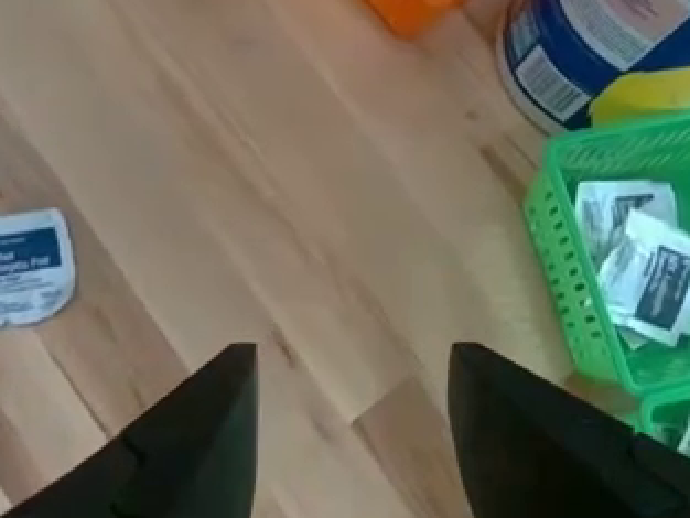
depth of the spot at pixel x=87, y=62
33.2 centimetres or so.

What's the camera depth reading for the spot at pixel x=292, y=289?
32.8 centimetres, roughly.

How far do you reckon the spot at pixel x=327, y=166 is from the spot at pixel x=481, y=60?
Around 10.6 centimetres.

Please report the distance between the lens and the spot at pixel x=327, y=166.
Close to 34.6 centimetres.

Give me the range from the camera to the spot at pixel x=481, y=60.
The camera is 38.1 centimetres from the spot at pixel x=481, y=60.

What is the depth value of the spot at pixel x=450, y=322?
The depth is 34.1 centimetres.

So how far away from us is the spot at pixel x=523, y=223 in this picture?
36.3 centimetres, roughly.

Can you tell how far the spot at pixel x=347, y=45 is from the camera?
Its depth is about 36.5 centimetres.

